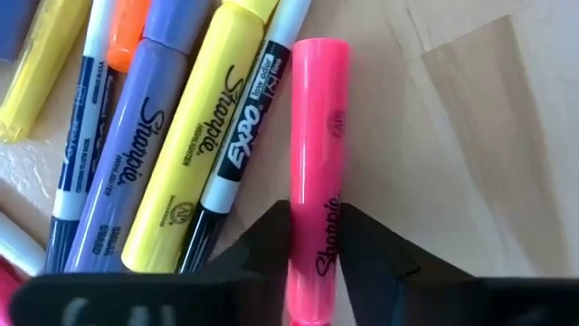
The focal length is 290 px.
Query: Tell me how far into the scene the pink Sharpie highlighter located at (316, 155) sits, measured from the camera. Use cm.
Result: 8.5 cm.
Query: Please determine how far apart point (202, 263) and the pink Sharpie highlighter located at (316, 155) are. Use cm.
Result: 5.3 cm.
Query: What's the camera depth reading for point (357, 268)? Use cm.
Result: 8.2 cm.
Query: What's the length of the vector from point (415, 167) to point (357, 268)? Use cm.
Result: 3.9 cm.
Query: How far away from the viewer does point (463, 49) sit? Use cm.
Result: 9.2 cm.
Query: How far away from the viewer does point (202, 263) sit? Use cm.
Result: 9.8 cm.
Query: What's the distance from my viewpoint to point (99, 241)? Use cm.
Result: 9.0 cm.
